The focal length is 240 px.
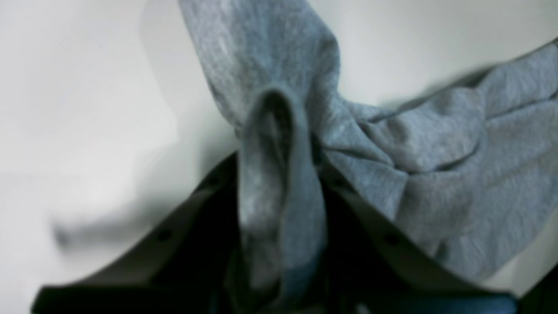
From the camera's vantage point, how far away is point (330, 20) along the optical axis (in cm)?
13.2

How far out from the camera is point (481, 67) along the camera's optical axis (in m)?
0.170

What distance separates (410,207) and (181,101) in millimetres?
143

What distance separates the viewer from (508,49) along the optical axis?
0.175m

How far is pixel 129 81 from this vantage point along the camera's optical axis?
0.105m

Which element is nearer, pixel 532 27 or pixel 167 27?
pixel 167 27

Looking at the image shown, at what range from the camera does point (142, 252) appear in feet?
0.184

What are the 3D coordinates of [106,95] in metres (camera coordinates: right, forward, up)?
(-0.078, 0.103, 0.028)

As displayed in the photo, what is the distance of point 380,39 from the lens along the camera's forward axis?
0.465 ft

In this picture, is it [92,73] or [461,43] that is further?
[461,43]

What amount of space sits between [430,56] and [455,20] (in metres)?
0.029

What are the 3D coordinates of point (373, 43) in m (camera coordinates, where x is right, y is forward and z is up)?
(0.054, 0.141, 0.069)

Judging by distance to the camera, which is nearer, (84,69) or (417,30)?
(84,69)

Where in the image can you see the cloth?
[279, 182]

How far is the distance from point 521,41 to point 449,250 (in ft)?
0.557

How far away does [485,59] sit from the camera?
0.170 meters

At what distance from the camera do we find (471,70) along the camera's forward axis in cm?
16.8

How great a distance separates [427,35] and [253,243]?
0.166 meters
